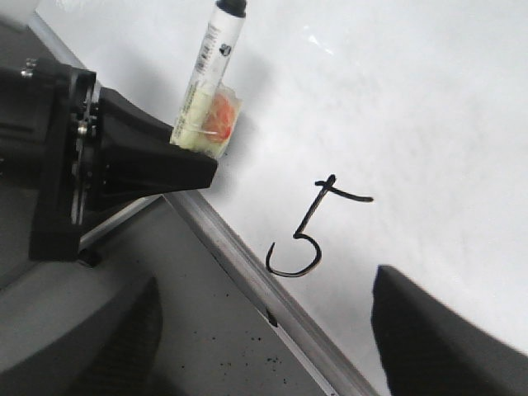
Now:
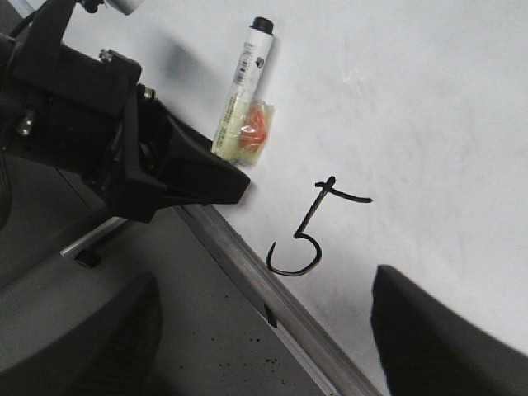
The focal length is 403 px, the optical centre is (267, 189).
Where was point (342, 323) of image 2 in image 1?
[343, 326]
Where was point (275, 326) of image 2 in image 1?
[275, 325]
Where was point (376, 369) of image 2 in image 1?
[376, 370]
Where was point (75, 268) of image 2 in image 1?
[76, 267]
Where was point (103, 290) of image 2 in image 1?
[104, 289]
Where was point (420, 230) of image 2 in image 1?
[423, 230]
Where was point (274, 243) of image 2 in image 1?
[273, 244]
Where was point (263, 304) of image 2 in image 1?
[263, 304]
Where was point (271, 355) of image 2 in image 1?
[273, 354]
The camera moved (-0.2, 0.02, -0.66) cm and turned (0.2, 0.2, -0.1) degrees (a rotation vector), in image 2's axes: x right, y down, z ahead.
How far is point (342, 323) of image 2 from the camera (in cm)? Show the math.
In image 1: (343, 326)
Lens distortion: small
Corrected for the turn = (343, 326) rotated by (-0.2, -0.2, 0.1) degrees = (341, 328)
Shift in y = 328 − 323 = 5 px, too small to triangulate
Estimated depth ≈ 25.1 cm
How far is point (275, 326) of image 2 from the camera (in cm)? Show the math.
In image 1: (275, 325)
Lens distortion: small
Corrected for the turn = (275, 325) rotated by (-0.2, -0.2, 0.1) degrees = (273, 327)
Shift in x = 273 − 275 = -2 px, too small to triangulate
Estimated depth ≈ 28.0 cm
